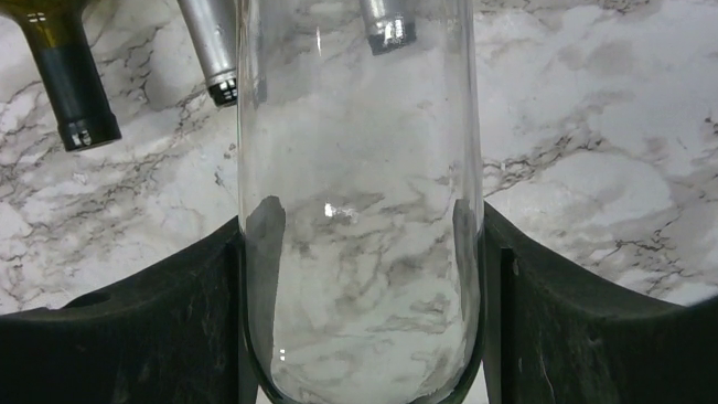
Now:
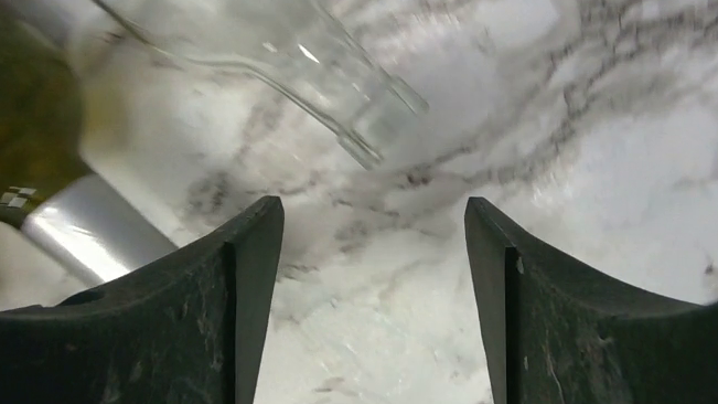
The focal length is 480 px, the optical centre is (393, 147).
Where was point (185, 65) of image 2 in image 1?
out of view
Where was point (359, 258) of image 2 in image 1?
[490, 21]
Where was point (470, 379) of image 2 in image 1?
[525, 134]
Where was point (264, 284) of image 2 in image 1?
on the gripper
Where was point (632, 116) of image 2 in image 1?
out of view
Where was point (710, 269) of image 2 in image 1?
[709, 119]
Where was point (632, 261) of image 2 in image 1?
[663, 94]
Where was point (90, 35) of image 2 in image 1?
out of view
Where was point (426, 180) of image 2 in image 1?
out of view
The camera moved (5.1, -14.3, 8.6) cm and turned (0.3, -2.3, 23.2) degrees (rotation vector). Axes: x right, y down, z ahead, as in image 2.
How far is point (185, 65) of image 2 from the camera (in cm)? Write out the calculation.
Same point in image 1: out of view, so can't triangulate
Depth ≈ 19.7 cm
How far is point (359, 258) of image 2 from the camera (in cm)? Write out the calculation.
Same point in image 1: (490, 21)
Lens distortion: small
Corrected for the turn = (490, 21) rotated by (-0.3, 2.3, -23.2) degrees = (452, -9)
Shift in y = -9 - 258 = -267 px
Pixels from centre = -9 - 147 = -156 px
Depth = (focal length * move down - pixels from centre * move ahead) / shift = (480 * (-14.3) - (-156) * 8.6) / (-267) = (-6864 - (-1341.6)) / (-267) = -5522.4 / (-267) = 20.7 cm
